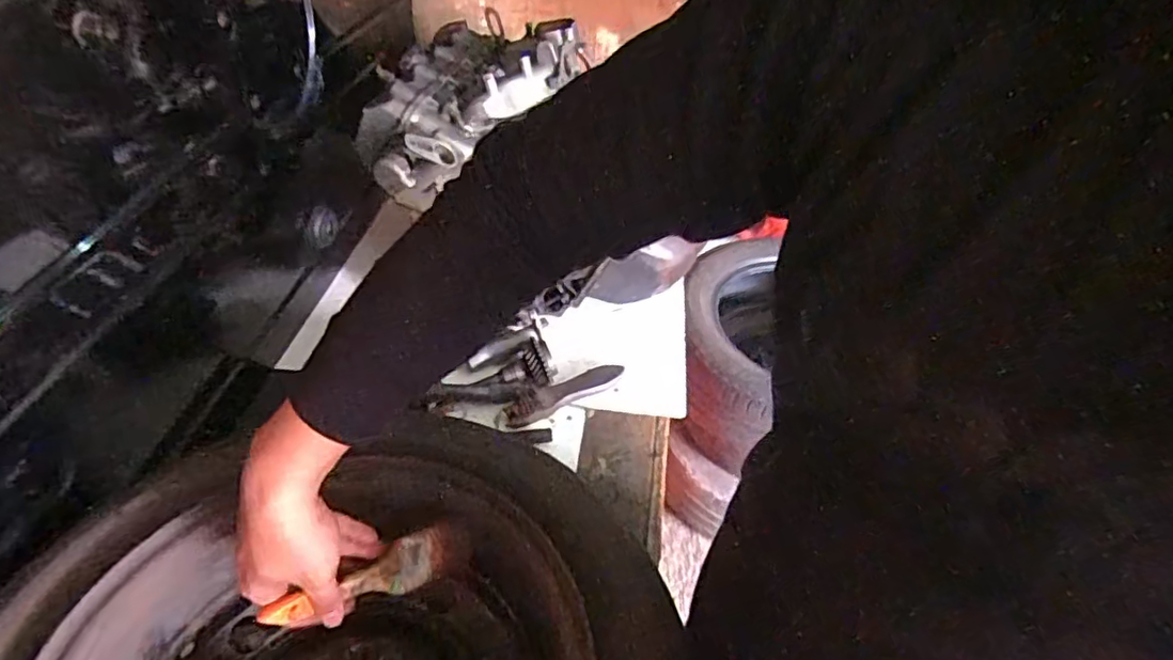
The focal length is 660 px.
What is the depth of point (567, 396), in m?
0.887
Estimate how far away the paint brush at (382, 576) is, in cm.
51.7
